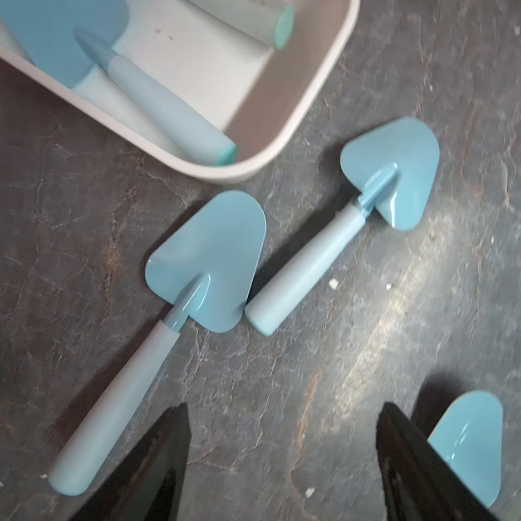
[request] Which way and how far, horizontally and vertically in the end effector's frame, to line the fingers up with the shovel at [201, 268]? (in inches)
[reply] left by 2.2 in / down by 0.9 in
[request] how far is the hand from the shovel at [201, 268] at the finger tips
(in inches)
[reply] 5.5 in
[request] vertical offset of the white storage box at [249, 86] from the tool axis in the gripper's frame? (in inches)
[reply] up by 3.3 in
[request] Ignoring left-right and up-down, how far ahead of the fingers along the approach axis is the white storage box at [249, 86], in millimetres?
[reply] 195 mm
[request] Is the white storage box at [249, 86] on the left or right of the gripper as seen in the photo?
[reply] left
